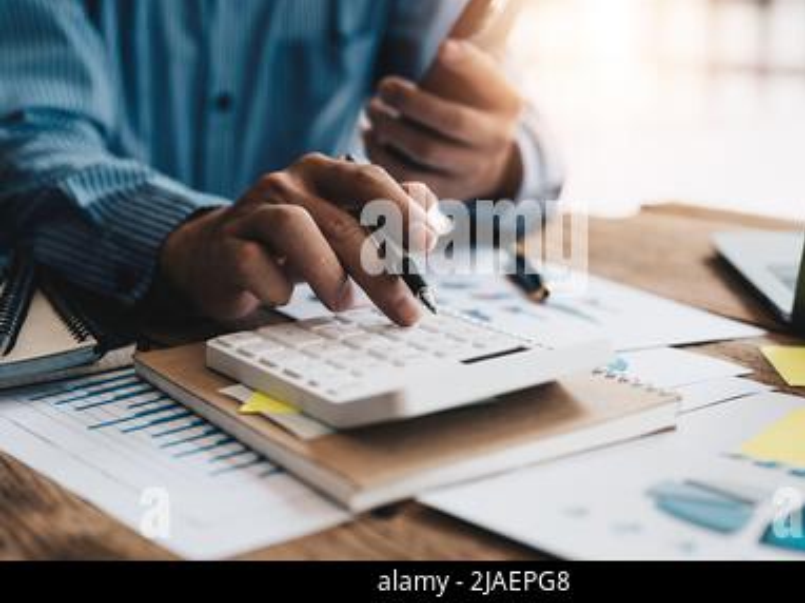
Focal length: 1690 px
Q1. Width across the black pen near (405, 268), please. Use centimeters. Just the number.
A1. 1.3

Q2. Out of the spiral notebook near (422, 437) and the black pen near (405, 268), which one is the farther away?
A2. black pen

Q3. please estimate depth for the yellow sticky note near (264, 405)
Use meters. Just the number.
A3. 0.736

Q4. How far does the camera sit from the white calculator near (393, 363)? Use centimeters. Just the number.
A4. 73.3

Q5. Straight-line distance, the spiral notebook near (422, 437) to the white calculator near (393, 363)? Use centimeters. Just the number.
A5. 4.8

